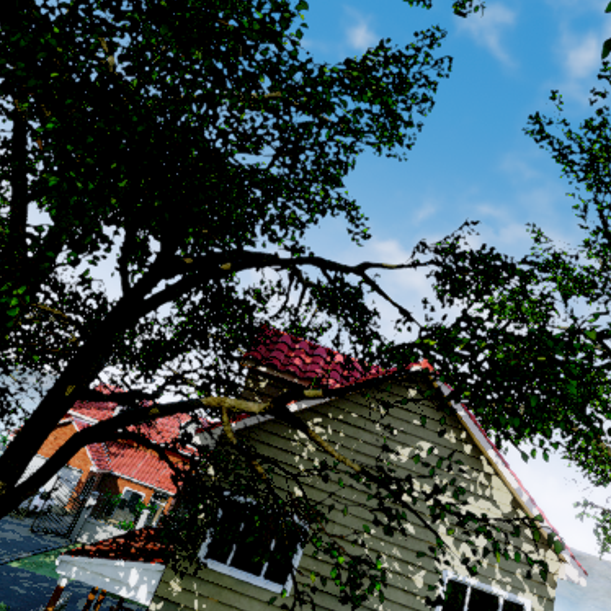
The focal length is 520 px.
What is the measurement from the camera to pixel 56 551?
30.5 m

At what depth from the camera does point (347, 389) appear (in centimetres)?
610

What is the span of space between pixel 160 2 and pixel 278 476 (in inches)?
387

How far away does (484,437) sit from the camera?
12779 mm

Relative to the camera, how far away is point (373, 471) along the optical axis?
487 inches

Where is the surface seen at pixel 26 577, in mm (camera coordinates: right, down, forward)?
(-10877, 10552, 24055)

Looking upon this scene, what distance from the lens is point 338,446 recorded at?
41.0 feet

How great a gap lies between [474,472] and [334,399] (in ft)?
12.0

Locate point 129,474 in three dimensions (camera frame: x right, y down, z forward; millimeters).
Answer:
(-13712, 13091, 46331)

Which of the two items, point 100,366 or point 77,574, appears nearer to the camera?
point 100,366

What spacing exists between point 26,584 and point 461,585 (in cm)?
1852

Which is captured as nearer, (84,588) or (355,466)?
(355,466)

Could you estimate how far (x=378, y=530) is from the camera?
1203 cm

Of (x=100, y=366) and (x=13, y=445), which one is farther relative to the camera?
(x=100, y=366)

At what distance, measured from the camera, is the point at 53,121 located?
5.35 meters

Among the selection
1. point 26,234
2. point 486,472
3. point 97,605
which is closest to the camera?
point 26,234

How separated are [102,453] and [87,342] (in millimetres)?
41374

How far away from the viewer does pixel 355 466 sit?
6.12 metres

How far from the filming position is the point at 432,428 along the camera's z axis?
41.6 feet

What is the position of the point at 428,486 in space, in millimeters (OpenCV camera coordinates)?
(2892, 3996, 12326)

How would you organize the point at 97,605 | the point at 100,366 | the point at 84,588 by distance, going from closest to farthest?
the point at 100,366 → the point at 97,605 → the point at 84,588

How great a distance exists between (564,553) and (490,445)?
2.58m

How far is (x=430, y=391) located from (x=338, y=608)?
27.8 feet
